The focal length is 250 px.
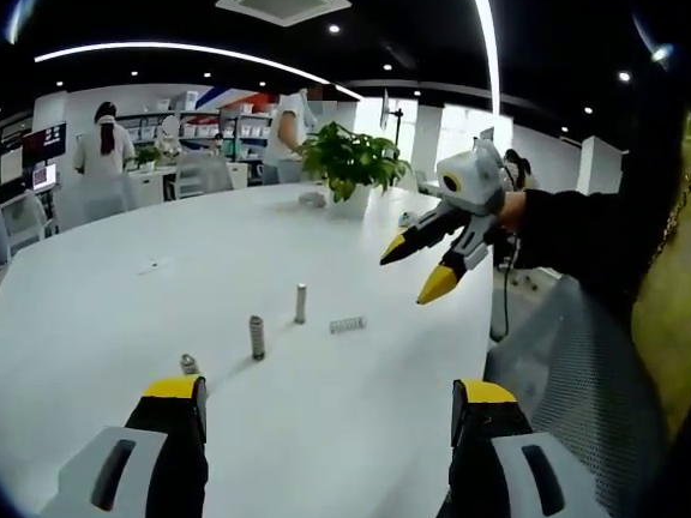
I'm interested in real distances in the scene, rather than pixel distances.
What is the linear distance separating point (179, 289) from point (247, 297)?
128 mm

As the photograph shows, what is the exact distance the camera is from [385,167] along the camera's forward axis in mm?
794

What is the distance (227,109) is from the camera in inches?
127.30

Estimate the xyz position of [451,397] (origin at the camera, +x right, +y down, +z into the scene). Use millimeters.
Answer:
(125, 160, 246)

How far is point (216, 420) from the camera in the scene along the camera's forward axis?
18.3 centimetres

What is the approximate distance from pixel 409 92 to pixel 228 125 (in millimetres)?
3838

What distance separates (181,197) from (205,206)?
6.791 ft

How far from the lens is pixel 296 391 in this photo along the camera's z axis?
23.7cm

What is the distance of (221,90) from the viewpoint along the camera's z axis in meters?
4.25

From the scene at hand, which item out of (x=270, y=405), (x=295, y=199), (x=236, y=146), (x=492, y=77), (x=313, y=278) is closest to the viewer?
(x=270, y=405)

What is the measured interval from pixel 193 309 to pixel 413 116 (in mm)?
5867

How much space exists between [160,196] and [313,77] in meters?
3.86

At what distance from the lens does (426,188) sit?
324.8 cm

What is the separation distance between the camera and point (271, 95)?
16.747 feet

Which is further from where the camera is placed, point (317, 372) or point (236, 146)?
point (236, 146)

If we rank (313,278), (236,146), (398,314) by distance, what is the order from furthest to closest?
(236,146), (313,278), (398,314)

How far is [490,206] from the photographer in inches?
10.12

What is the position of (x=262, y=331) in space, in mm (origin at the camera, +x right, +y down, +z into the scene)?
(-90, 79, 258)

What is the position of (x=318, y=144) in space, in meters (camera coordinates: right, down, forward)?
(-0.087, -0.381, 0.782)

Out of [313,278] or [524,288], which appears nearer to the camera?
[313,278]

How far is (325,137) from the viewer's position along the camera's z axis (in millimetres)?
802

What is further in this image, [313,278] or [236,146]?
[236,146]

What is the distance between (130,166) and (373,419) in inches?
164.29
